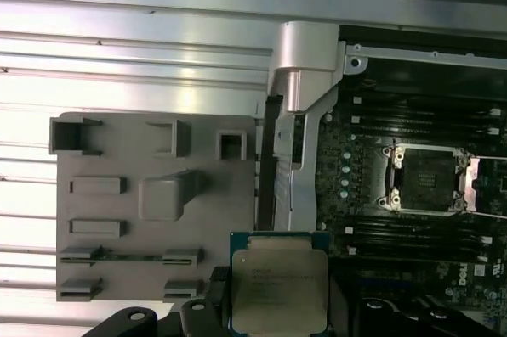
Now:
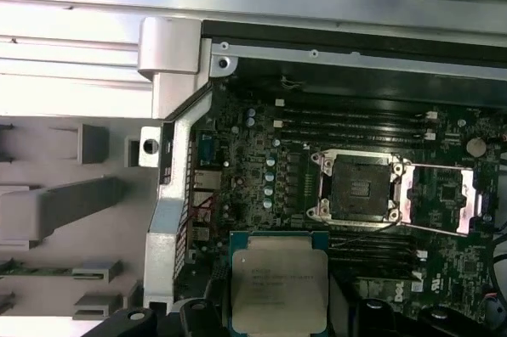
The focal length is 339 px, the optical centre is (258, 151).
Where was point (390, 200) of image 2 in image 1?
[454, 191]
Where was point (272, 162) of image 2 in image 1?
[348, 155]
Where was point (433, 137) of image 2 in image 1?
[497, 132]
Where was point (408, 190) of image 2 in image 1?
[473, 181]
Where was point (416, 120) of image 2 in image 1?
[478, 116]
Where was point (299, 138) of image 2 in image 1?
[371, 133]
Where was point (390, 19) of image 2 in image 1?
[450, 23]
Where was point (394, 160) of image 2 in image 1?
[458, 154]
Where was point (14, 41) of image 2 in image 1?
[100, 43]
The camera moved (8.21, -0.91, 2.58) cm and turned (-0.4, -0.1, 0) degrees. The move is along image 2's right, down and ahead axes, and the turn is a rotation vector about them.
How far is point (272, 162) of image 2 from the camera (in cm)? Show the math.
Match in image 1: (348, 155)
Lens distortion: small
Corrected for the turn = (348, 155) rotated by (0.4, 0.1, 0) degrees = (349, 153)
Shift in x = 349 - 272 = 77 px
Pixels from centre = 349 - 258 = 91 px
Depth = (focal length × move right - pixels from centre × move ahead) / shift = (339 × 8.21 - 91 × 2.58) / 77 = (2783.19 - 234.78) / 77 = 2548.41 / 77 = 33.1 cm
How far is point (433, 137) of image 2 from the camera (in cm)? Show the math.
Match in image 1: (497, 132)
Lens distortion: small
Corrected for the turn = (497, 132) rotated by (0.4, 0.1, 0) degrees = (498, 130)
Shift in x = 498 - 433 = 65 px
Pixels from centre = 498 - 258 = 240 px
Depth = (focal length × move right - pixels from centre × move ahead) / shift = (339 × 8.21 - 240 × 2.58) / 65 = (2783.19 - 619.2) / 65 = 2163.99 / 65 = 33.3 cm
